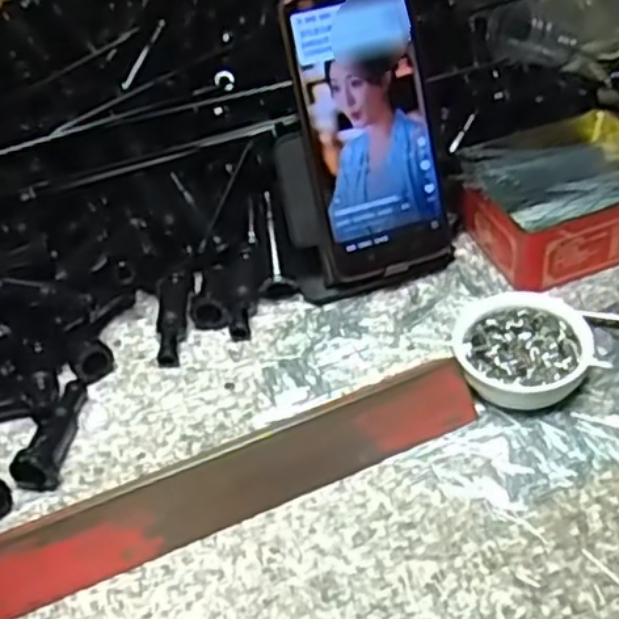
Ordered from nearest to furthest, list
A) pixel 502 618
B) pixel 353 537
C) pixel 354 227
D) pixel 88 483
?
pixel 502 618
pixel 353 537
pixel 88 483
pixel 354 227

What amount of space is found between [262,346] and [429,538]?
6.51 inches

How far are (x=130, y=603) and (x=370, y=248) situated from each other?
0.247 meters

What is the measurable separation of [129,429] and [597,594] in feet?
0.851

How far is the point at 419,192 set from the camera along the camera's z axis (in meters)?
0.521

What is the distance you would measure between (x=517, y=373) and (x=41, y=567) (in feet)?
0.856

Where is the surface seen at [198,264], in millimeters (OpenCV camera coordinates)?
(-71, -29, 553)

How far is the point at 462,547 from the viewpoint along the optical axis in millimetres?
401

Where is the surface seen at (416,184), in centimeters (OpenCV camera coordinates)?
(6.5, -7.7, 51.9)

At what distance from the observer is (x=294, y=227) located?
51.7cm

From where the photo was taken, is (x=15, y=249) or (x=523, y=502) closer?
(x=523, y=502)

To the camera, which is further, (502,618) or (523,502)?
(523,502)

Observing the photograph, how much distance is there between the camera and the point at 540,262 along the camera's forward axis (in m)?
0.506

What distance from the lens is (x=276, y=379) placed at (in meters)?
0.495

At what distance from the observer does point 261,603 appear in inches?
15.43

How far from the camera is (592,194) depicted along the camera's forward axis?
0.550 meters

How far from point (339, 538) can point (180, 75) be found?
337 mm

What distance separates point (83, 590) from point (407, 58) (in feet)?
1.107

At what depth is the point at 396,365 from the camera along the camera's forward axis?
49.5 cm

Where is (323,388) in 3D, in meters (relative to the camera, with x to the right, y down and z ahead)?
(0.008, 0.045, 0.485)

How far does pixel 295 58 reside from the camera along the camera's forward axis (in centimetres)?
48.3

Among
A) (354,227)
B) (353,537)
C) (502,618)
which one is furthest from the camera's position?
(354,227)
